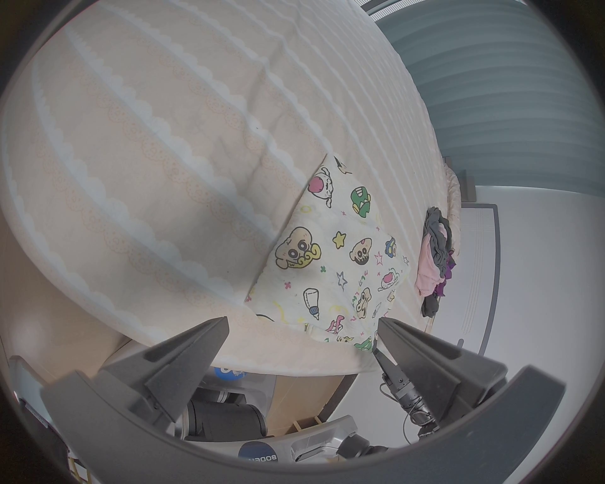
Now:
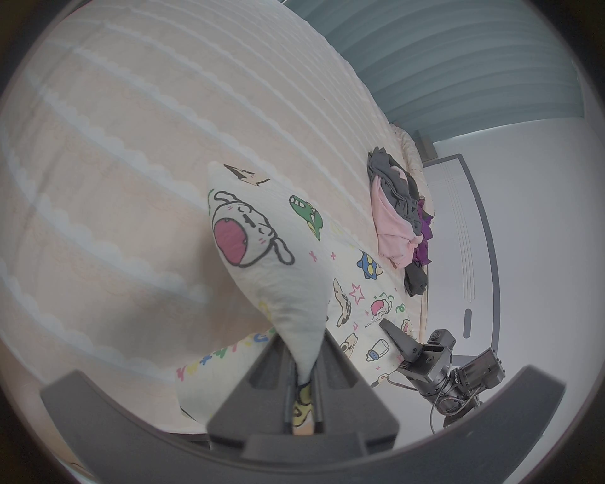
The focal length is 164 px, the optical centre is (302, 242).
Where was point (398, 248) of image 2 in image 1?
[427, 285]
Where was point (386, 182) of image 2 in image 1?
[433, 240]
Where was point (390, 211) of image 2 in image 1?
[430, 260]
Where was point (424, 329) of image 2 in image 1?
hidden
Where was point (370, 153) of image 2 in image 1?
[428, 211]
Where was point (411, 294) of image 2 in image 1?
[424, 315]
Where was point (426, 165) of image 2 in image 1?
[464, 207]
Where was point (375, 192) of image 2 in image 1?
[424, 245]
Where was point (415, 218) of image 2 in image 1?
[443, 265]
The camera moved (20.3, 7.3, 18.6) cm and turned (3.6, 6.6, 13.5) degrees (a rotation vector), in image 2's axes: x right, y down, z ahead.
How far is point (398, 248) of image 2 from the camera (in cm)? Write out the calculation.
Same point in image 1: (427, 285)
Lens distortion: too large to triangulate
Depth ~ 37.0 cm
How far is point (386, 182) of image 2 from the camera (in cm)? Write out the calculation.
Same point in image 1: (433, 240)
Lens distortion: too large to triangulate
Depth ~ 38.4 cm
